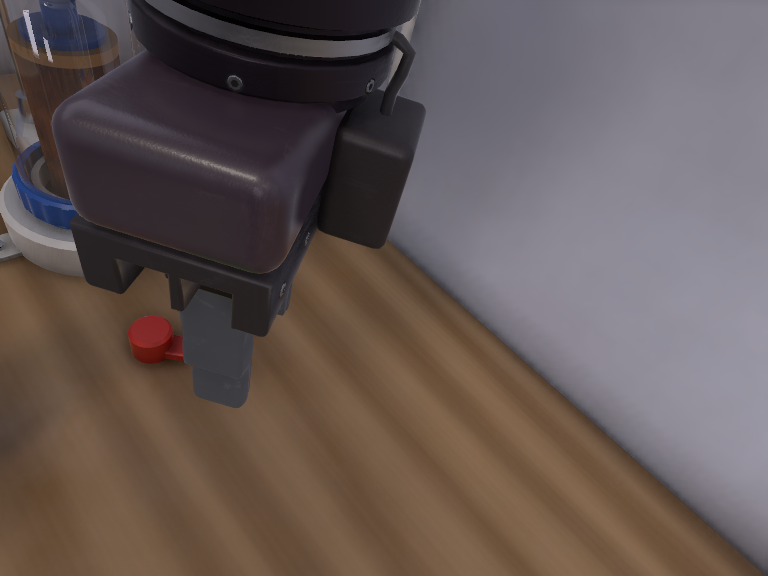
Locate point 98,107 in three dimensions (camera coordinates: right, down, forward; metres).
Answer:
(-0.053, -0.033, 0.090)

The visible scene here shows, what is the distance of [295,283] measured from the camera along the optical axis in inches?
15.60

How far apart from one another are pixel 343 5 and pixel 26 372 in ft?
1.013

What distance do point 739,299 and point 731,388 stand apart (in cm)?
6.0

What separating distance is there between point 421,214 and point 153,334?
0.758 ft

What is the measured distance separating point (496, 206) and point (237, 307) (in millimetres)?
284

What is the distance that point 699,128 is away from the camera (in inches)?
10.07

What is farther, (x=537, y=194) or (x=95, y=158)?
(x=537, y=194)

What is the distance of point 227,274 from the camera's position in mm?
108

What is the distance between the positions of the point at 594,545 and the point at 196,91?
0.339 metres

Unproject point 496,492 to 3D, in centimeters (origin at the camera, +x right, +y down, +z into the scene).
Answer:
(7.3, 13.3, 31.7)

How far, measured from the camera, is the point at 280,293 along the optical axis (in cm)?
12.0

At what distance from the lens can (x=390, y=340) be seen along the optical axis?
0.381m

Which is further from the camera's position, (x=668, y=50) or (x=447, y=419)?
(x=447, y=419)

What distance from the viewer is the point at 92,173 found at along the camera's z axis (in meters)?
0.094

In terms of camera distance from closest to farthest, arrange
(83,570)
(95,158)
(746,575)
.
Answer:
1. (95,158)
2. (83,570)
3. (746,575)

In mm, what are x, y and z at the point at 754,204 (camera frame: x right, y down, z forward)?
(192, -43, 252)

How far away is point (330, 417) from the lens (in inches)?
12.76

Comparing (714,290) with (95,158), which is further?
(714,290)

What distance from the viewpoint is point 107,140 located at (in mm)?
89

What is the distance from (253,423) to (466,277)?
0.208m

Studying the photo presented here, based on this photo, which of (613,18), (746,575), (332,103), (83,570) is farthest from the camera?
(746,575)

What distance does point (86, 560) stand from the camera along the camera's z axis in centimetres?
24.0
